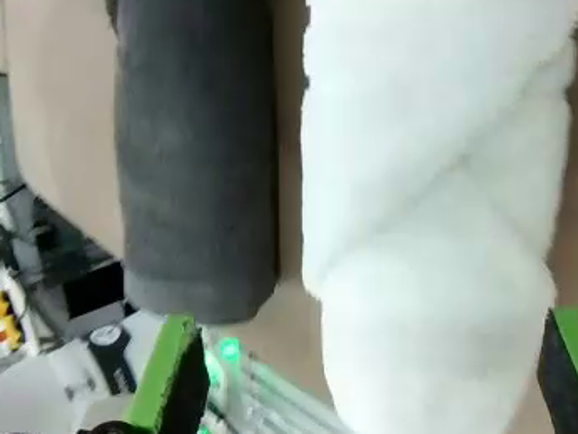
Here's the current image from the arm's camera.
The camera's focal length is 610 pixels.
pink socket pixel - Not in view
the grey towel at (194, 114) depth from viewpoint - 27.3 cm
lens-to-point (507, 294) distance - 17.4 cm
